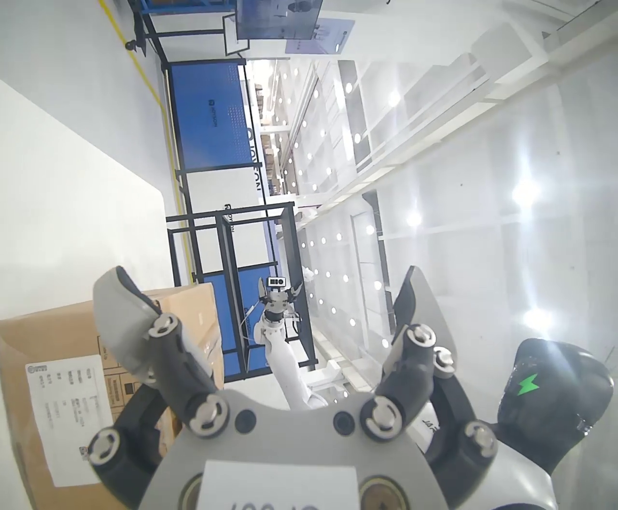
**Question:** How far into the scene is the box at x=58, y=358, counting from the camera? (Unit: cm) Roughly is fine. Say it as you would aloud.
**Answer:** nineteen centimetres

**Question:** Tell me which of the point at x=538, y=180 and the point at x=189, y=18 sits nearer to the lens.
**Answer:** the point at x=189, y=18

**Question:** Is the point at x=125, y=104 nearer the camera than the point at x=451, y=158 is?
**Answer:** yes

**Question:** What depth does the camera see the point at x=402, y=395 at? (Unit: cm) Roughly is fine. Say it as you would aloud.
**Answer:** six centimetres

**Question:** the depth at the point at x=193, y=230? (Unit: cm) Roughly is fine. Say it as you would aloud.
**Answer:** one hundred forty-one centimetres

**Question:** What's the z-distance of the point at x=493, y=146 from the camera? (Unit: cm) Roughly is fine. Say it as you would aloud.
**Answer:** three hundred twenty-three centimetres

